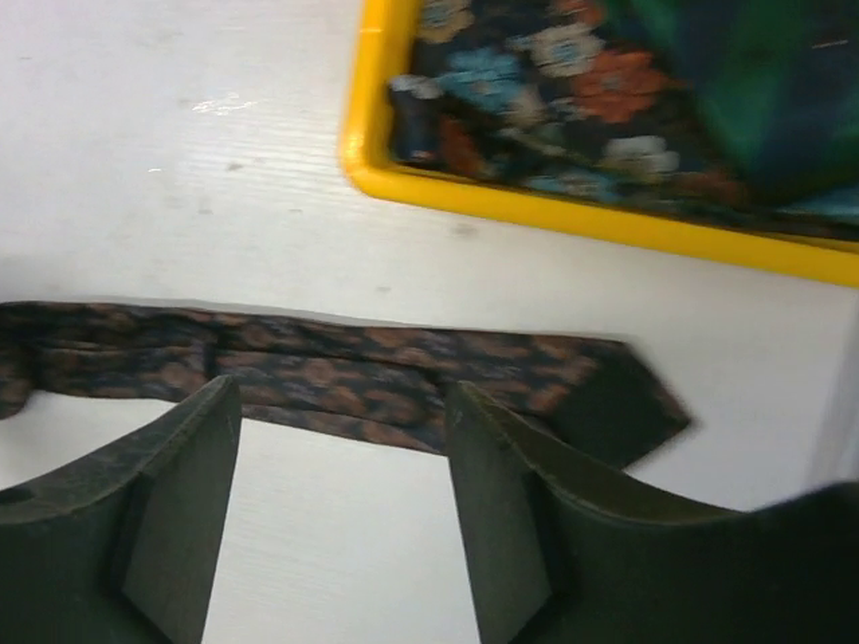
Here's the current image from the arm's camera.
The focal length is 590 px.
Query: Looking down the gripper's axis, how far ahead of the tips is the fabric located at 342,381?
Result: ~100 millimetres
